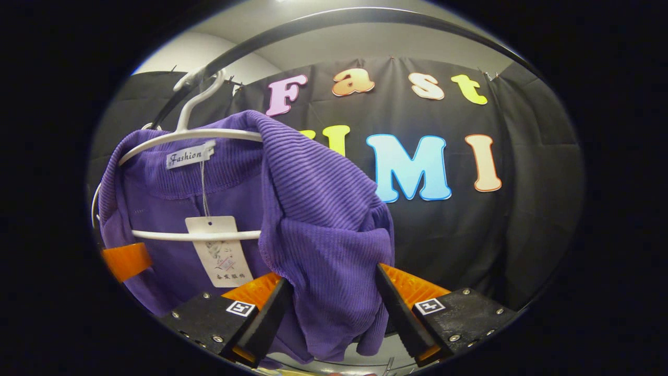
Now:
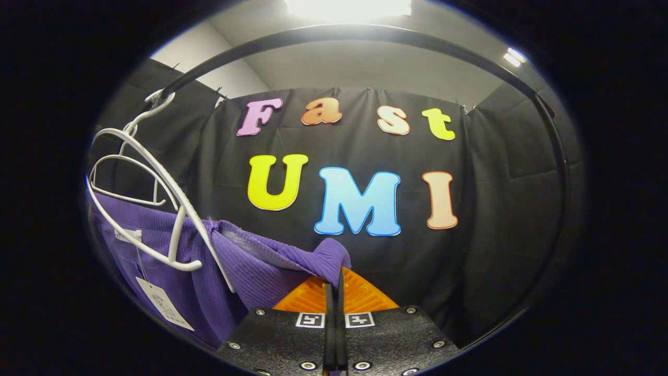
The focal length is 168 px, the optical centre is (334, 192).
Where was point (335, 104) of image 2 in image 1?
[364, 73]
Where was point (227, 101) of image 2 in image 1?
[245, 87]
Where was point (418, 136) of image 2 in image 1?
[453, 101]
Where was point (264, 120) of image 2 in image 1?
[292, 97]
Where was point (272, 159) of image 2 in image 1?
[311, 133]
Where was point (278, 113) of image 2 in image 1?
[305, 88]
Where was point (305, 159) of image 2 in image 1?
[346, 129]
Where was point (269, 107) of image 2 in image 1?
[293, 85]
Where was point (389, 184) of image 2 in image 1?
[436, 148]
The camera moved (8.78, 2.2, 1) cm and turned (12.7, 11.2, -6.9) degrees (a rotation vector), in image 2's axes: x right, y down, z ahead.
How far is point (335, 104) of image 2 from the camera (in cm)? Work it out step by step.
Same point in image 1: (364, 73)
Lens distortion: too large to triangulate
Depth by eye ≈ 90.3 cm
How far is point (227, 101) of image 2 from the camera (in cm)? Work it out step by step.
Same point in image 1: (245, 87)
Lens distortion: too large to triangulate
Depth by eye ≈ 97.8 cm
